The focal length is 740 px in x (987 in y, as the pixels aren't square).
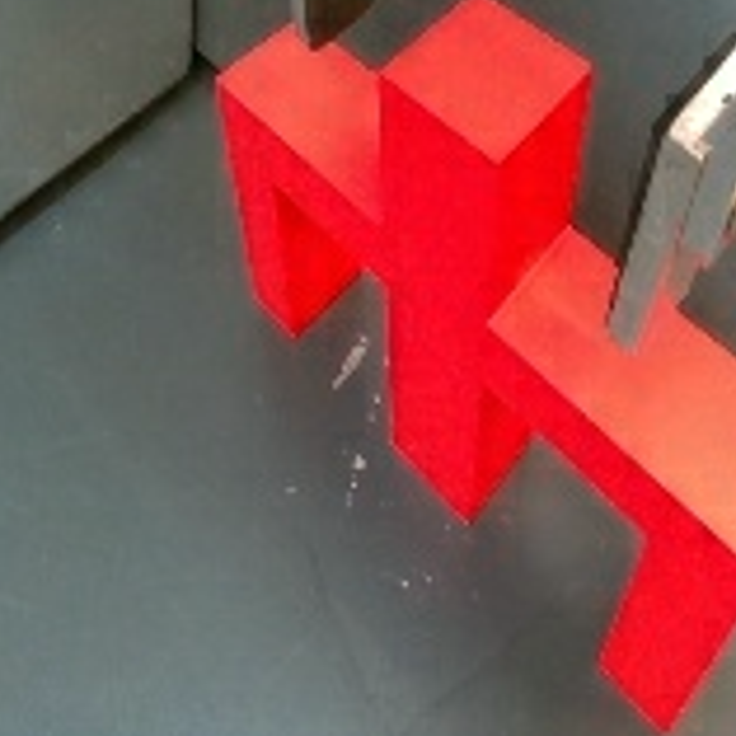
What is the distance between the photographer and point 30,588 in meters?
0.20

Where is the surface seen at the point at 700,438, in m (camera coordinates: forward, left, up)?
(0.136, -0.063, -0.010)

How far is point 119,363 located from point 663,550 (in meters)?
0.17

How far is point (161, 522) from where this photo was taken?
0.21 m

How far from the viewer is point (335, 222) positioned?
0.18 metres

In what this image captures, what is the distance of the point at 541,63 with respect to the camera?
137 mm

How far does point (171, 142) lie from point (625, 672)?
8.35 inches

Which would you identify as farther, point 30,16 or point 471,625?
point 30,16

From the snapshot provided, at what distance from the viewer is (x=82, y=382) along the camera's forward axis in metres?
0.23

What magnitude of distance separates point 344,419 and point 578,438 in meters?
0.09

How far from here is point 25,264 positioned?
0.26 m

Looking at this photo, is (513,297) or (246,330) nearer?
(513,297)

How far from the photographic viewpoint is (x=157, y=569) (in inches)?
8.10

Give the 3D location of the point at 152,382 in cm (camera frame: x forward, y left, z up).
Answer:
(23.4, 6.6, -0.3)

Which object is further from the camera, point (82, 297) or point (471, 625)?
point (82, 297)

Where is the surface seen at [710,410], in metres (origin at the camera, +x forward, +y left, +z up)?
(0.138, -0.066, -0.006)

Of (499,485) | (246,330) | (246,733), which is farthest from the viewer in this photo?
(246,330)

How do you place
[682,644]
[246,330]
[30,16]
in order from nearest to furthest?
[682,644] < [246,330] < [30,16]

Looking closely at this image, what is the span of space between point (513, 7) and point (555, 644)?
14.5cm

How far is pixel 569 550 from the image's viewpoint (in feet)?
0.66

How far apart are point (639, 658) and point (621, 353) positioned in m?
0.06

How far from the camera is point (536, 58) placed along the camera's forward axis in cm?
13.8

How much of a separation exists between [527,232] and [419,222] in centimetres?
2.3
